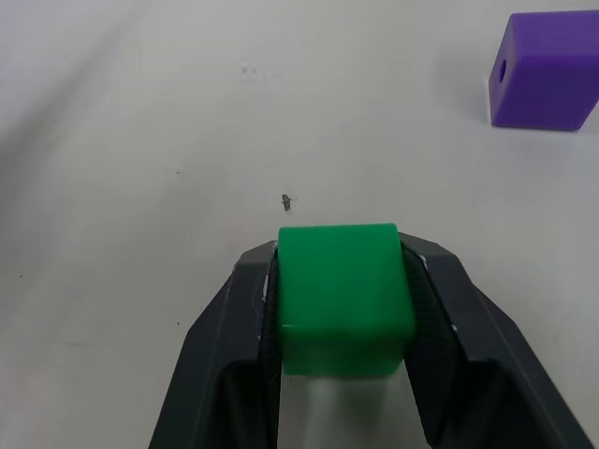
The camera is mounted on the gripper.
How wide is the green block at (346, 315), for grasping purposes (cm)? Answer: 2.7cm
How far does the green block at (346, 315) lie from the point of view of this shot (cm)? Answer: 7.3cm
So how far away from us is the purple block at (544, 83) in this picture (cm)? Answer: 11.7cm
